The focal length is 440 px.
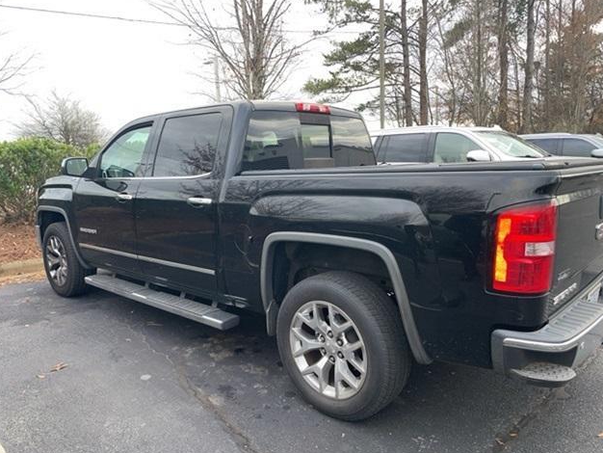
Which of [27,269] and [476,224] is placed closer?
[476,224]

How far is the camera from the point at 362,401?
2478 mm

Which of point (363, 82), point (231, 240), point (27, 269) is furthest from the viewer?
point (363, 82)

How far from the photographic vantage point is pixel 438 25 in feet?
54.5

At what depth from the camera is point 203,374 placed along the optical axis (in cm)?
325

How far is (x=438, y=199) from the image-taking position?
2.13 meters

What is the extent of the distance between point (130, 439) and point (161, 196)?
1812 millimetres

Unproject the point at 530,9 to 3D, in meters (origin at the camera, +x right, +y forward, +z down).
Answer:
(9.94, 19.17, -9.43)

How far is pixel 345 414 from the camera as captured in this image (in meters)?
2.57

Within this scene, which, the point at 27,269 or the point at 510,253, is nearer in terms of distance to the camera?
the point at 510,253

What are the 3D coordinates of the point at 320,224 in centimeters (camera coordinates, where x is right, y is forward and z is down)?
(11, 257, -1)

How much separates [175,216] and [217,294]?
698 mm

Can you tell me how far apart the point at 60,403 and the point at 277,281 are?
1.63 m

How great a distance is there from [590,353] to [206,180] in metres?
2.59

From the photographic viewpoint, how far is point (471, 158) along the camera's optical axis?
18.8 ft

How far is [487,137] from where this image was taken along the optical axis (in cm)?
708

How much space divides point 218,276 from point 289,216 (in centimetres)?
89

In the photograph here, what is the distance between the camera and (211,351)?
3.63 meters

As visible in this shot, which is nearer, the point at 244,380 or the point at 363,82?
the point at 244,380

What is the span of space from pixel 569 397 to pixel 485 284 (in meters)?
1.42

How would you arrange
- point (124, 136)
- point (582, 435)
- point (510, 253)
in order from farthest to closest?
point (124, 136), point (582, 435), point (510, 253)

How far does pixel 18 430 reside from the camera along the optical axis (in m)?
2.64

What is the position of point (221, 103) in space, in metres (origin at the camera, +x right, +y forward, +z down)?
(-0.62, 3.41, -0.95)
